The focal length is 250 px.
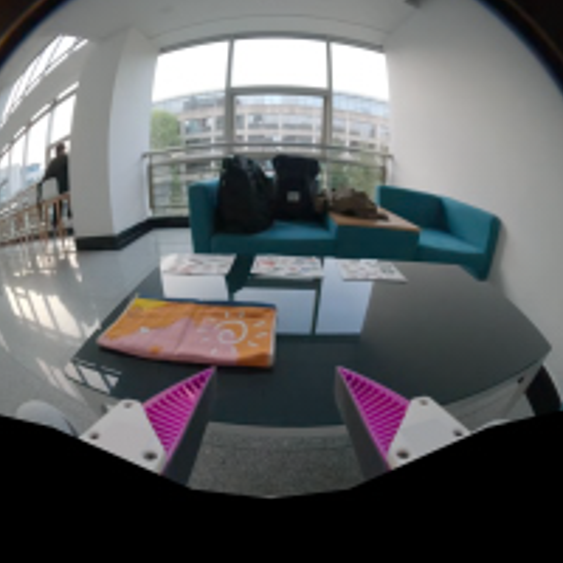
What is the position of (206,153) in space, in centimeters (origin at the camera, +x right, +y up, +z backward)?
(-87.3, 151.9, -254.6)

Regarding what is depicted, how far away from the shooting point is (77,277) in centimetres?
161.6

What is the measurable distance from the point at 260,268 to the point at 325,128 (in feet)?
8.242

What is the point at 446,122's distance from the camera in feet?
4.081

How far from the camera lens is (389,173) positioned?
255.4 cm

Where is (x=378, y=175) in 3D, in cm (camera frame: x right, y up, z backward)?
(119.1, 126.8, -262.9)

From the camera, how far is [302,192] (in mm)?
1344

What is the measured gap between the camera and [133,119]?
1932mm

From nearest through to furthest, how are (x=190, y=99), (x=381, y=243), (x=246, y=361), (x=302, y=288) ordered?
1. (x=246, y=361)
2. (x=302, y=288)
3. (x=381, y=243)
4. (x=190, y=99)

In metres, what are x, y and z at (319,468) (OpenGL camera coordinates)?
(0.119, -0.554, -0.560)

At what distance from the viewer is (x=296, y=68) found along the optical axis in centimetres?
206.0

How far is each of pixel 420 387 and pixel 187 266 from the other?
68.3cm

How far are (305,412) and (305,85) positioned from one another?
3103 mm

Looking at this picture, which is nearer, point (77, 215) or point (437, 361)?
point (437, 361)

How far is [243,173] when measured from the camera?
0.968m

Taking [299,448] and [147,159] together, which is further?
[147,159]

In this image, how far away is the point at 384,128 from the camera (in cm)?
234.9

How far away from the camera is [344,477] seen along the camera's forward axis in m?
0.530

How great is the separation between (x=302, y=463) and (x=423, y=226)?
1678mm

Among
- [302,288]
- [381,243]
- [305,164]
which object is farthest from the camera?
[305,164]

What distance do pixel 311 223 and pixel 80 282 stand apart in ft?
6.158

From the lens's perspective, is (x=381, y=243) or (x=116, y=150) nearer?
(x=381, y=243)

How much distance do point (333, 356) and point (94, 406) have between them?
1.389ft
